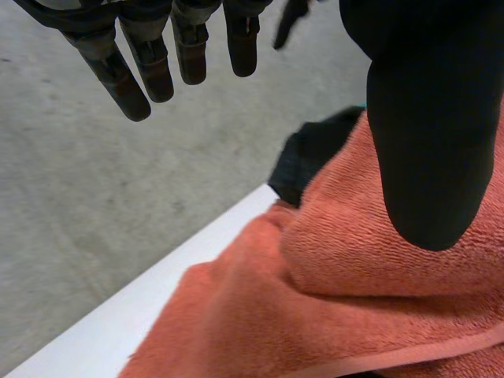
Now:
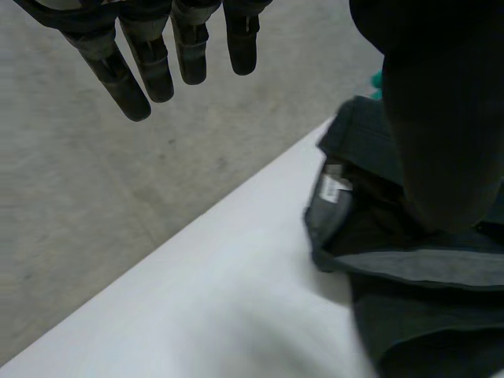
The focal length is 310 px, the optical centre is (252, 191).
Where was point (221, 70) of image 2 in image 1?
[180, 111]
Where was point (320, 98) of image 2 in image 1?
[284, 142]
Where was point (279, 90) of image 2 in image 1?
[241, 133]
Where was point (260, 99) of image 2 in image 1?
[221, 141]
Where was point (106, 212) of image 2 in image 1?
[39, 264]
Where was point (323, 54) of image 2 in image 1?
[285, 99]
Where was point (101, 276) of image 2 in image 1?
[26, 343]
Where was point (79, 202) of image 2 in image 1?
[4, 253]
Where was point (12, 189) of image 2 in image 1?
out of view
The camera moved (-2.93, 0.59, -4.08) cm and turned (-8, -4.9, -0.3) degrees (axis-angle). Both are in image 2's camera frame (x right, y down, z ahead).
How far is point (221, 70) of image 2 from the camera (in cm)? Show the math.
Same point in image 1: (180, 111)
Lens distortion: small
Without the rotation = (180, 111) rotated by (8, 4.9, 0.3) degrees = (205, 64)
Disparity in x = 205 - 221 = -16 px
Pixels from centre = 205 - 252 = -47 px
Depth = (focal length * move right - pixels from centre * move ahead) / disparity = (310 * (-2.93) - (-47) * (-4.08)) / (-16) = (-908.3 - 191.76) / (-16) = -1100.06 / (-16) = 68.8 cm
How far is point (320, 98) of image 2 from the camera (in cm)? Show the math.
Same point in image 1: (284, 142)
Lens distortion: small
Without the rotation = (284, 142) rotated by (8, 4.9, 0.3) degrees = (313, 96)
Disparity in x = 313 - 320 = -7 px, too small to triangulate
Depth by eye ≈ 87.3 cm
